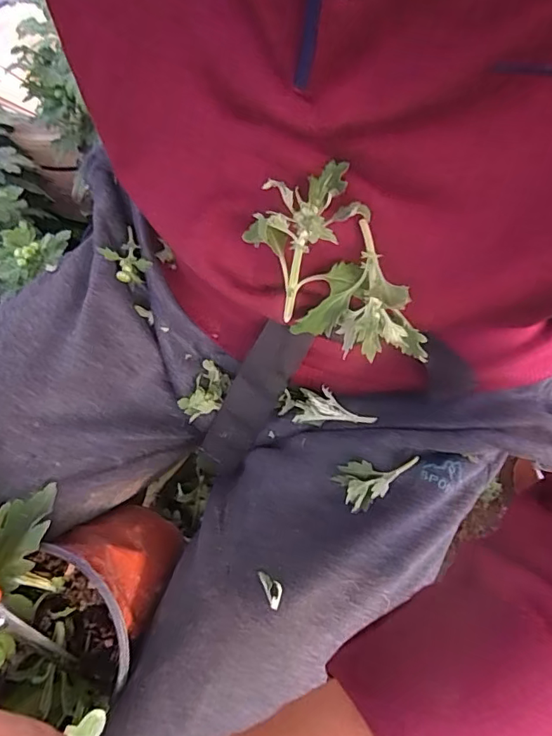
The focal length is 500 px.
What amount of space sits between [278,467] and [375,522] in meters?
0.070

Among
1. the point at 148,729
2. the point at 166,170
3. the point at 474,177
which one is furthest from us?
the point at 166,170

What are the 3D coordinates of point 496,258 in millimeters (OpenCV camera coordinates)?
(96, -48, 219)

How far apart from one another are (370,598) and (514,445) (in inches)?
5.21

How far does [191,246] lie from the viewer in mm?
294

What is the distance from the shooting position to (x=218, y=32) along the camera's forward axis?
233 mm

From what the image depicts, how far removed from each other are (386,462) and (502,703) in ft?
0.573

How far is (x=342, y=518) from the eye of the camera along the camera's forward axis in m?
0.294

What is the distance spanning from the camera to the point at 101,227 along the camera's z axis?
1.146ft

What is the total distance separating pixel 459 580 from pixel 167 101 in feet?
0.897

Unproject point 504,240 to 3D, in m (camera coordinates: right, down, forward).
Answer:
(0.097, -0.055, 0.214)

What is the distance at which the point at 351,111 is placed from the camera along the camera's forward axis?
0.216m

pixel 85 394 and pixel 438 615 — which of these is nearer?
pixel 438 615

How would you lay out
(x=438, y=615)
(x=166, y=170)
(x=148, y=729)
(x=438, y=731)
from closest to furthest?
(x=438, y=731) → (x=438, y=615) → (x=148, y=729) → (x=166, y=170)

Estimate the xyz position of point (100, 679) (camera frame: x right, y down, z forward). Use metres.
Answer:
(-0.103, 0.183, 0.295)

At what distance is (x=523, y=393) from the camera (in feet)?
1.185

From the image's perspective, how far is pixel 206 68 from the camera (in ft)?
0.827

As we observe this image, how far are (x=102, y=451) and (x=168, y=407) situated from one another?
0.056 metres

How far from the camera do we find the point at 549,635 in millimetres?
153

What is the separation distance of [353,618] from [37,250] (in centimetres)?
42.2

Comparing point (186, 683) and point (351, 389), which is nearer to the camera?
point (186, 683)

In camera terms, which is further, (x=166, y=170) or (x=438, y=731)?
(x=166, y=170)

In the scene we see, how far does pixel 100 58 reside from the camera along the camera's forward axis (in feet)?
0.859
